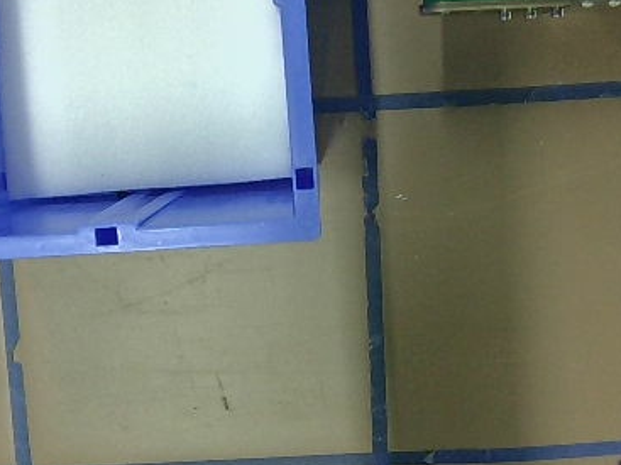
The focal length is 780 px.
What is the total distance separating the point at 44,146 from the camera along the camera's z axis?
46.7 cm

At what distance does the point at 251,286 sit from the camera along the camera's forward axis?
51.6 cm

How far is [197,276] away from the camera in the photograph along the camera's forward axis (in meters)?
0.52

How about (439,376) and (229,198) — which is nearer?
(229,198)

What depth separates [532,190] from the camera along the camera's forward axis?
502mm

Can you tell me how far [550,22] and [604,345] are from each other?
213mm

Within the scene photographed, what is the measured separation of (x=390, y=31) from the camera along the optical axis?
0.49 m

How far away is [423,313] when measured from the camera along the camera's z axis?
517 mm

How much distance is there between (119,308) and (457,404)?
0.767 ft

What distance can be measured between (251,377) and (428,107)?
0.21m

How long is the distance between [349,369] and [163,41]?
0.794ft

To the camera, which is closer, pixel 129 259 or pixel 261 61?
pixel 261 61

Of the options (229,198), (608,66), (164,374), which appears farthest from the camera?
(164,374)

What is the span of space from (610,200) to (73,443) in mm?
390

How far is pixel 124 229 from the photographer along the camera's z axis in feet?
1.21

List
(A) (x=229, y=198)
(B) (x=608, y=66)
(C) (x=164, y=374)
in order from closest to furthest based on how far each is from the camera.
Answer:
1. (A) (x=229, y=198)
2. (B) (x=608, y=66)
3. (C) (x=164, y=374)

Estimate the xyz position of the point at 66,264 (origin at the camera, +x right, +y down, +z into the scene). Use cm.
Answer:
(-16.0, 2.1, 51.6)

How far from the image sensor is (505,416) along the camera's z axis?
0.53 metres

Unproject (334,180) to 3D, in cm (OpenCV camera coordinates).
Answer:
(1.5, -3.4, 50.3)

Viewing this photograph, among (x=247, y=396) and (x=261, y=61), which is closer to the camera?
(x=261, y=61)

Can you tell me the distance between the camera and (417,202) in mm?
505

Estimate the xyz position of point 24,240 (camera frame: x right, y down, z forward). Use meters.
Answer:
(-0.135, 0.004, 0.370)
